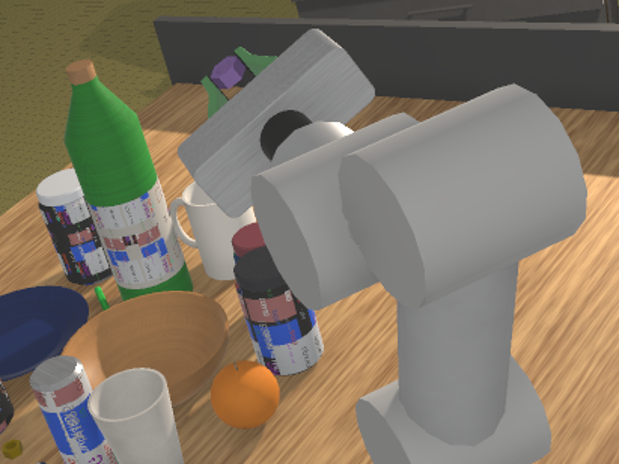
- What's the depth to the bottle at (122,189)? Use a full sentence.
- From the viewpoint of this photo, the bottle at (122,189) is 1.325 meters away.
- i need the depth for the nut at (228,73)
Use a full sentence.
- The image puts the nut at (228,73) at a depth of 1.025 meters.
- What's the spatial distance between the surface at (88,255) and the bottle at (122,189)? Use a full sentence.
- As the crow flies, the surface at (88,255) to the bottle at (122,189) is 0.185 meters.
